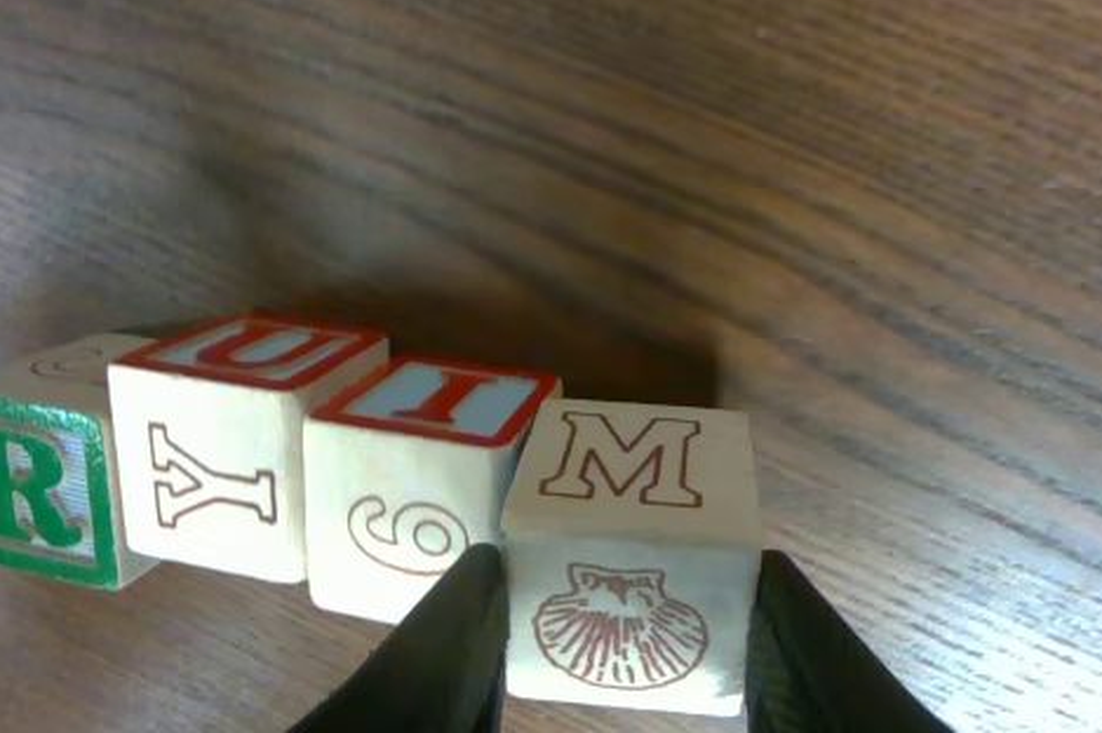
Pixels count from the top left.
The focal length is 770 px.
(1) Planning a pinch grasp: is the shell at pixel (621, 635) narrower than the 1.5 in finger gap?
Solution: Yes
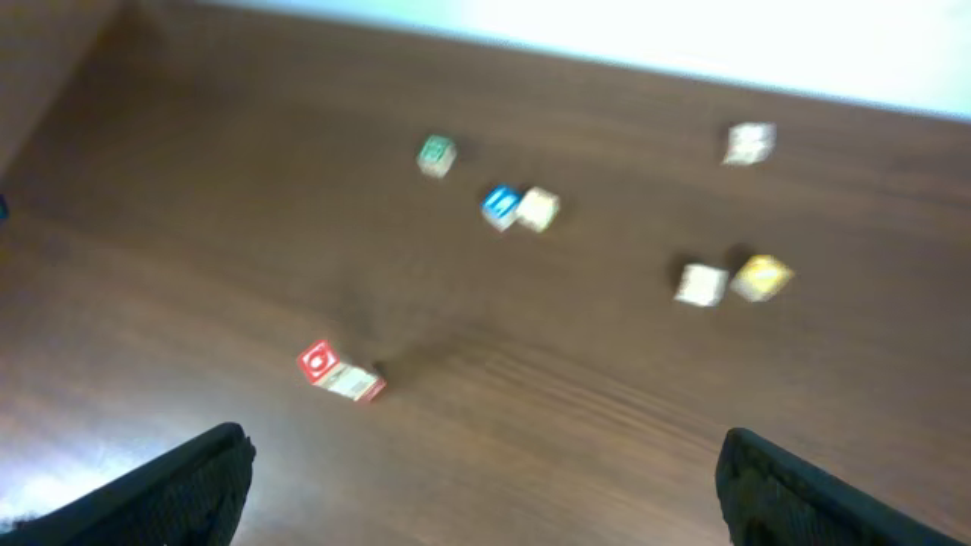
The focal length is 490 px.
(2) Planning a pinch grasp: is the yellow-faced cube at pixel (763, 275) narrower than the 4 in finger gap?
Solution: Yes
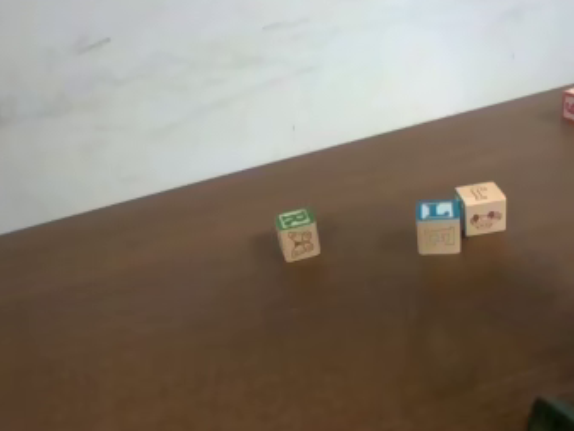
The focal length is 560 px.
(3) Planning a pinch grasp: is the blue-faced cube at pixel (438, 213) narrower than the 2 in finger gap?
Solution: Yes
